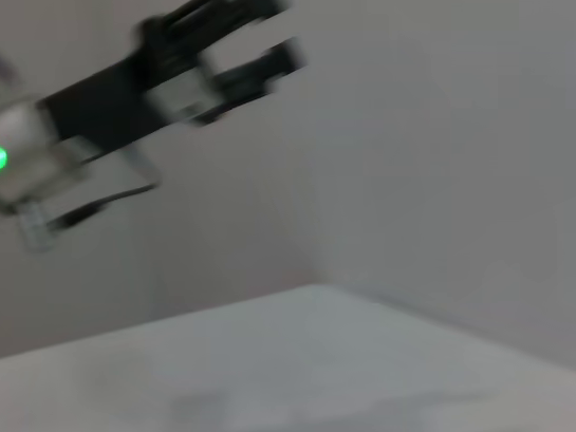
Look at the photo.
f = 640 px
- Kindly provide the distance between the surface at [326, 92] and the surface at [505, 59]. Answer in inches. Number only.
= 10
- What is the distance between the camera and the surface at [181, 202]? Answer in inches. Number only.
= 43
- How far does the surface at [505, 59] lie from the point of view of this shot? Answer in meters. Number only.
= 0.50
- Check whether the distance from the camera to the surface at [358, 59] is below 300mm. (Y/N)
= N
